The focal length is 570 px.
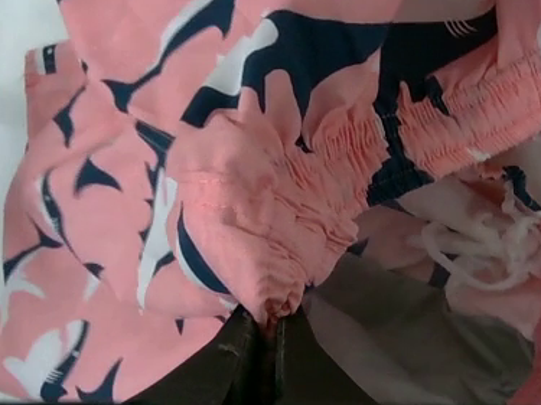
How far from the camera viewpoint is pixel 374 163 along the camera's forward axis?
179mm

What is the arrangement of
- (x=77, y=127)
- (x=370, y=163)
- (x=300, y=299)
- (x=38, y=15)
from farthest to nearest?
(x=38, y=15), (x=77, y=127), (x=370, y=163), (x=300, y=299)

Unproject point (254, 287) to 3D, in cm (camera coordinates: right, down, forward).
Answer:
(-0.3, 1.9, 12.7)

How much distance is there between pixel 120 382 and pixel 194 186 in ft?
0.862

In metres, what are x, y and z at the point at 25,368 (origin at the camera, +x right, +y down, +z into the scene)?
(-0.189, 0.128, 0.436)

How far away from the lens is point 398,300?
0.847ft

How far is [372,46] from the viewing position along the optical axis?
167 millimetres

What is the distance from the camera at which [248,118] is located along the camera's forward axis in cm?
14.7

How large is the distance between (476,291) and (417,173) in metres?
0.086

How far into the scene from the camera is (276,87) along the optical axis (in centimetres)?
15.3

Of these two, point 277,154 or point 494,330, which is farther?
point 494,330

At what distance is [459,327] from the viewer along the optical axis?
0.247 metres

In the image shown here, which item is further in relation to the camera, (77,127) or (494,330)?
(77,127)

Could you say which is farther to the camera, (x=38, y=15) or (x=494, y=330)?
(x=38, y=15)

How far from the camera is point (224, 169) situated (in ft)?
0.450

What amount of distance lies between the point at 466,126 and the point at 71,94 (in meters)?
0.333

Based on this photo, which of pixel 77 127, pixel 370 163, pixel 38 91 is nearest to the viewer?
pixel 370 163

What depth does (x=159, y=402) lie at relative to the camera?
0.077 metres

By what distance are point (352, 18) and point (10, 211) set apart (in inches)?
16.17

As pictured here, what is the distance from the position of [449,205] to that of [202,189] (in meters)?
0.147

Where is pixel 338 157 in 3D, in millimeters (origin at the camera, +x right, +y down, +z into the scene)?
(21, -13, 171)

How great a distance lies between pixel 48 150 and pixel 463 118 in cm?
33.5

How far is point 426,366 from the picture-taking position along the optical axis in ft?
0.808
